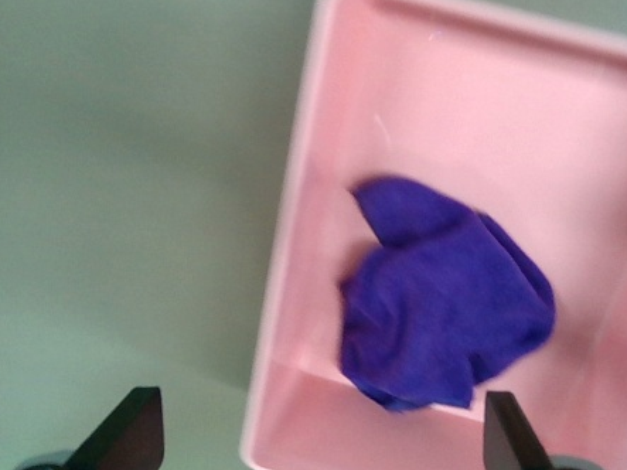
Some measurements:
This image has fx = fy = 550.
How much farther the spot at pixel (177,331) is than the spot at pixel (170,94) from the camera: 8.6 centimeters.
The distance between the lens and the spot at pixel (613,411) is 36.4 centimeters.
Seen from the camera, the spot at pixel (203,265) lies at a depth of 45.4 centimeters.
In this image, the depth of the spot at pixel (398,443) is roughly 42.3 centimeters.
From the viewpoint of this photo, the spot at pixel (520,279) is 36.9 centimeters away.
The spot at pixel (484,327) has a depth from the camera of 38.7 centimeters.
